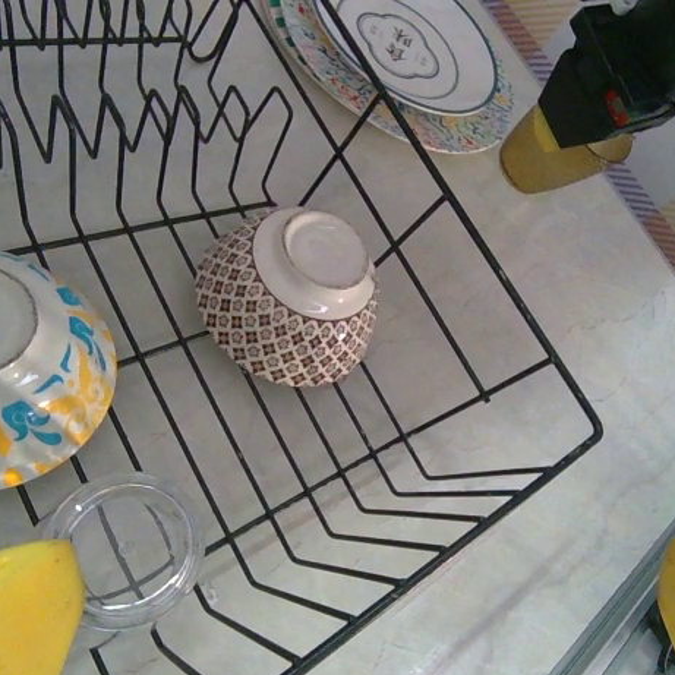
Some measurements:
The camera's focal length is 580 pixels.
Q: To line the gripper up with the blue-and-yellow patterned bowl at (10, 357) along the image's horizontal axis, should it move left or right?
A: left
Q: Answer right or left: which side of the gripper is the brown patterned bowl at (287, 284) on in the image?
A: left
